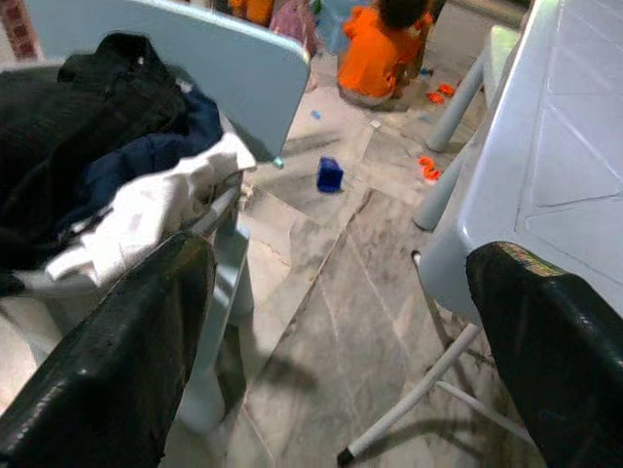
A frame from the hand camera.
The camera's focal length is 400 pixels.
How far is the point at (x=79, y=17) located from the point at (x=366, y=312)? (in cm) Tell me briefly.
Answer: 83.3cm or so.
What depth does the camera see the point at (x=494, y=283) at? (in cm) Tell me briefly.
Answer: The point at (x=494, y=283) sits about 9.0cm away.
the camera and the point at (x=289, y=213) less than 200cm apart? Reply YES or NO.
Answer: YES.
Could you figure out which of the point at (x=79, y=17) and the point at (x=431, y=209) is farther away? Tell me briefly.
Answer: My answer is the point at (x=431, y=209).
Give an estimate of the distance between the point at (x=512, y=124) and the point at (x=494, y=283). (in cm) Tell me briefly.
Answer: About 23.1cm.
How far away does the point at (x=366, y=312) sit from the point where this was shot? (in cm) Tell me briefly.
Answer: About 101.8cm.
